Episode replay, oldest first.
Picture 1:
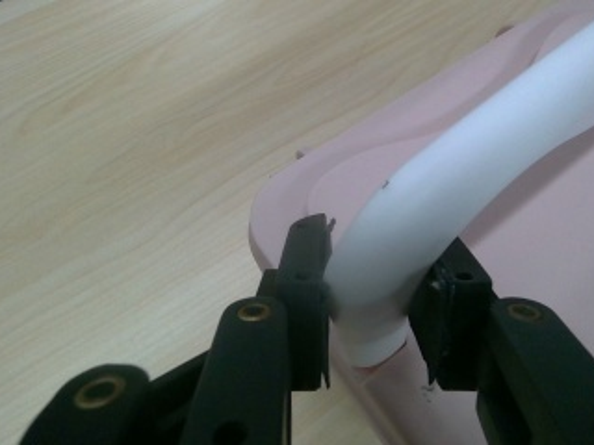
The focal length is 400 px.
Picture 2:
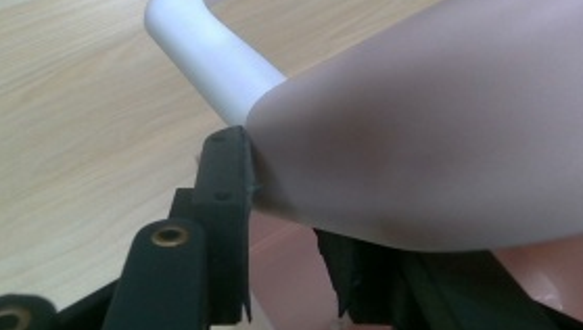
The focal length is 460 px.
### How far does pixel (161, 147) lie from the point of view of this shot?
Looks like 330 millimeters.

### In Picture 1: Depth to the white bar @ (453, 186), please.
That's 76 millimeters.

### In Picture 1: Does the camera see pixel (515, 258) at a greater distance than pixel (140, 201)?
No.

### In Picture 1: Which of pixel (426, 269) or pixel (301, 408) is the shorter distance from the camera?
The closer one is pixel (426, 269).

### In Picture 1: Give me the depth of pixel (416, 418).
97 millimeters.

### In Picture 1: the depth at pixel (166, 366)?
The depth is 282 millimeters.

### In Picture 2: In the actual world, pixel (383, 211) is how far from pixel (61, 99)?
Somewhere around 322 millimeters.

